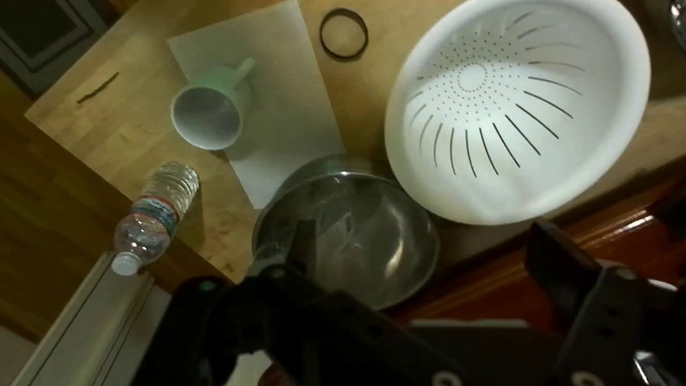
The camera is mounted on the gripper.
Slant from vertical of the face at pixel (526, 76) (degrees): 58 deg
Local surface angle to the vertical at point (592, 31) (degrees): 16 deg
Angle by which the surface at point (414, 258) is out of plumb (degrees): 25 deg
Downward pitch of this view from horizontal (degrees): 57 deg
